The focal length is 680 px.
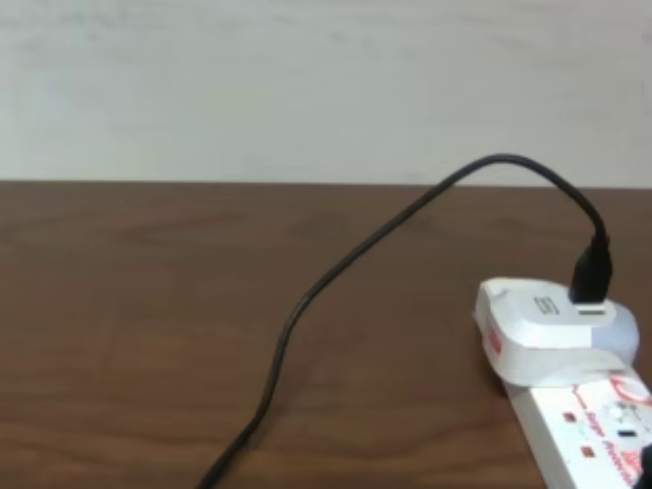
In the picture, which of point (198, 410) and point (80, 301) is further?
point (80, 301)

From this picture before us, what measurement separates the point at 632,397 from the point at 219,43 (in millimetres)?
400

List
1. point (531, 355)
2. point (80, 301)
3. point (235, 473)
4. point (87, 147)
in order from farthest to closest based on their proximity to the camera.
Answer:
point (87, 147)
point (80, 301)
point (531, 355)
point (235, 473)

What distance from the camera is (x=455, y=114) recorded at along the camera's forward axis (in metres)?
0.590

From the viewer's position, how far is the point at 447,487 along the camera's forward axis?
31.4 cm

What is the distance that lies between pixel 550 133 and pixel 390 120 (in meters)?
0.136

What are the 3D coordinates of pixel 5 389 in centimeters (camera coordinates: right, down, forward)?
(-17.7, 7.9, 35.6)

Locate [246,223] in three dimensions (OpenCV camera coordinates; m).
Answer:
(-0.065, -0.016, 0.546)

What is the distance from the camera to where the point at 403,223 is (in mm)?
558

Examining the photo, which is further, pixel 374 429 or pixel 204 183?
pixel 204 183

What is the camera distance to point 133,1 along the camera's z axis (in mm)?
539

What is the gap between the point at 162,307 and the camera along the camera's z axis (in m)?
0.436

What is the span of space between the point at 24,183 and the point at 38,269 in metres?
0.168

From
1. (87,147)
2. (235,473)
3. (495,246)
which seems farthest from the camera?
(87,147)

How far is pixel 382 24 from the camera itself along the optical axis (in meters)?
0.555

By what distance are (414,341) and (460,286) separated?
7.6 centimetres

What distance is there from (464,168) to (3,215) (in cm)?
39.2

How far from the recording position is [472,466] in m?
0.326

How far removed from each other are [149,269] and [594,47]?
0.391 meters

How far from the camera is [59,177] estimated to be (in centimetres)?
60.3

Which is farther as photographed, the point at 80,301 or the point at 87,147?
the point at 87,147

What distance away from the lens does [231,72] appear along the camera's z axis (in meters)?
0.567

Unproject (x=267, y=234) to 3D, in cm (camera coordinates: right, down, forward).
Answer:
(-4.7, -0.8, 53.3)
